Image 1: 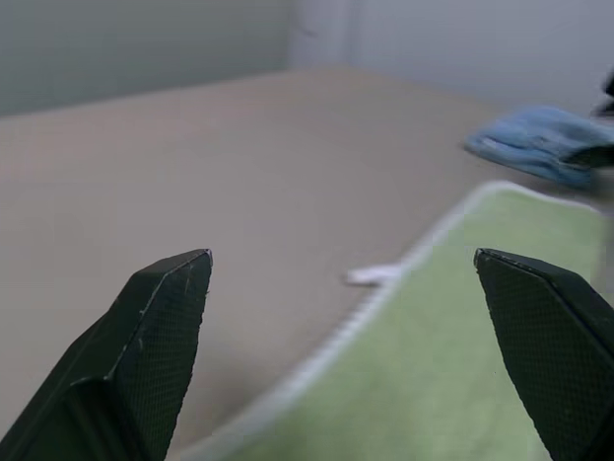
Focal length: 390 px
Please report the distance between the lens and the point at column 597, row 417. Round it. ~0.06 m
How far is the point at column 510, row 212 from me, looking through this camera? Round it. ~0.39 m
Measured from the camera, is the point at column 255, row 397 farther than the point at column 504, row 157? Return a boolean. false
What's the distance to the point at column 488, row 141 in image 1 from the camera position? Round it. ~0.51 m
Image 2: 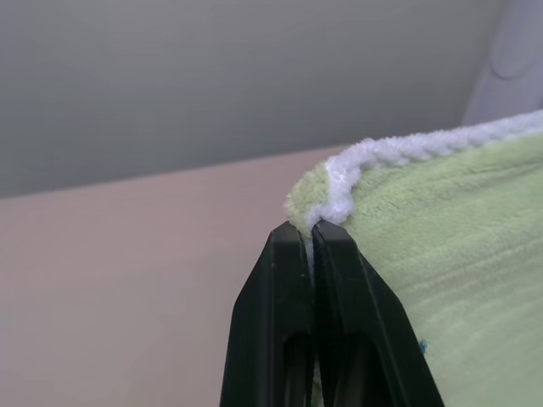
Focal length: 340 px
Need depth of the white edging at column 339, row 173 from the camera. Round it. ~0.10 m
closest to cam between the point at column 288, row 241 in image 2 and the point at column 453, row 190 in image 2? the point at column 288, row 241 in image 2
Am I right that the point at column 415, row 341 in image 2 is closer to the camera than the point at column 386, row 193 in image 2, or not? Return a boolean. true
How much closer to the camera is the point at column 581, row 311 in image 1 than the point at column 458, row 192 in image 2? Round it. 0.04 m
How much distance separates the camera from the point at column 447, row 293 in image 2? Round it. ~0.11 m
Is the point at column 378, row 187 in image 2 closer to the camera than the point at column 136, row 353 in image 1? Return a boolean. false
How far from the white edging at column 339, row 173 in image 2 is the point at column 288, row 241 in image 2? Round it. ~0.03 m
